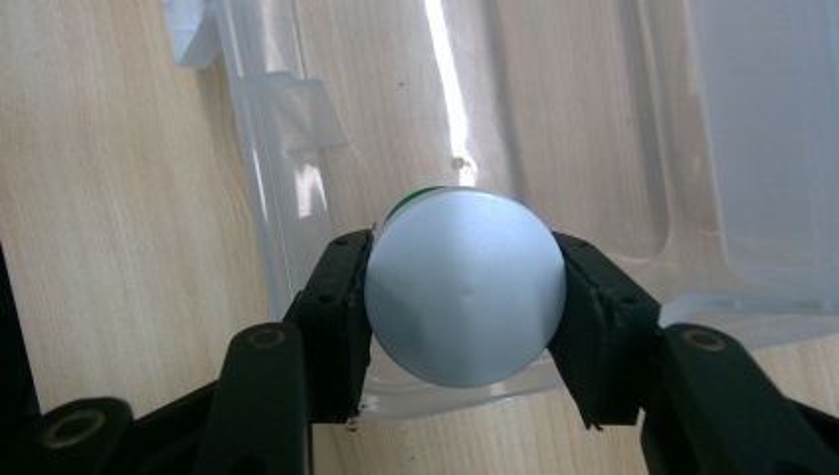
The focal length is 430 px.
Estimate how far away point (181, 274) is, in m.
0.214
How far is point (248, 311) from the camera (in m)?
0.216
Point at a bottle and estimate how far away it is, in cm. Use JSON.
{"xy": [466, 287], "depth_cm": 8.4}
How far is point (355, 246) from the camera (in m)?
0.095
